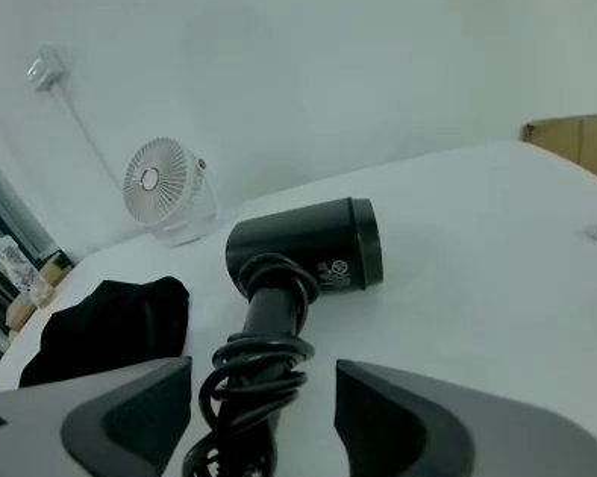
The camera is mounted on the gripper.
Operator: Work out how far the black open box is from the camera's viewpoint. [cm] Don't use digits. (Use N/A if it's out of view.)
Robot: N/A
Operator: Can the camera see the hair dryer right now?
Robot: yes
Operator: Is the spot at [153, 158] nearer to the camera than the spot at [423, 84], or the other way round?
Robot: the spot at [153, 158]
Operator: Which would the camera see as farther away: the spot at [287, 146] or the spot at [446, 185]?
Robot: the spot at [287, 146]
